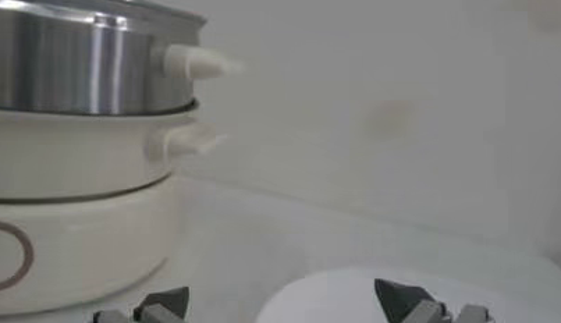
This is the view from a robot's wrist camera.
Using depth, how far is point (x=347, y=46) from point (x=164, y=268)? Approximately 38.8 cm
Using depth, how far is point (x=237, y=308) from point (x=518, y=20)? Approximately 50.1 cm
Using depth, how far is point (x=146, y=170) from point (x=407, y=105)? Approximately 41.2 cm
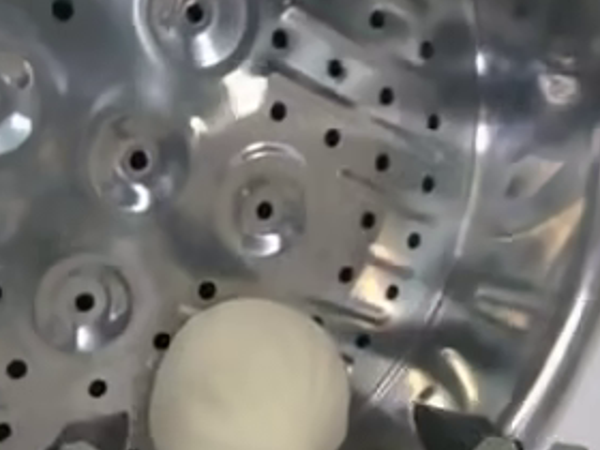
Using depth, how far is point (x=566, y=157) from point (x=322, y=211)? Approximately 8.7 cm
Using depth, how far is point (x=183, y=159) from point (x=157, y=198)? Approximately 1.6 cm
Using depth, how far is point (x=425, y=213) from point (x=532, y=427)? Approximately 9.1 cm
